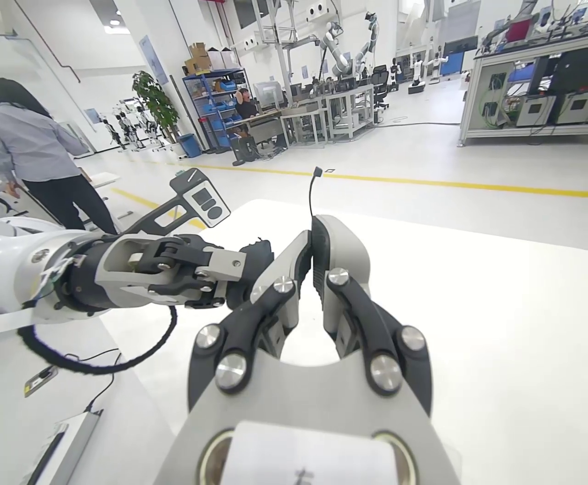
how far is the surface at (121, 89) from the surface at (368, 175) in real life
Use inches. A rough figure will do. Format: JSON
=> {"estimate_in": 275}
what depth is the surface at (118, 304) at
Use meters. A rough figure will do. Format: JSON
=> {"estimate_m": 0.17}
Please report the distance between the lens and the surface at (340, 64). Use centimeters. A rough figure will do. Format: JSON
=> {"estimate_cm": 344}
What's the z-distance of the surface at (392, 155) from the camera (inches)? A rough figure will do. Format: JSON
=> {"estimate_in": 114}
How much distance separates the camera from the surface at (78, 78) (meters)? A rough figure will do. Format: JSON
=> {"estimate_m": 4.85}
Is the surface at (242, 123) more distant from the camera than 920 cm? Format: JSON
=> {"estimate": false}
